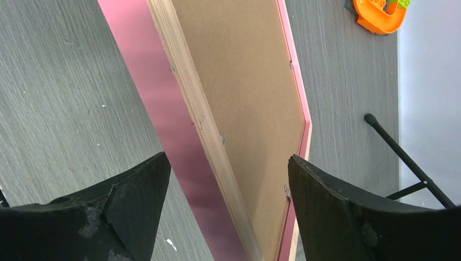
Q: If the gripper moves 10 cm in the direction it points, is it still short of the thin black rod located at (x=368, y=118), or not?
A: yes
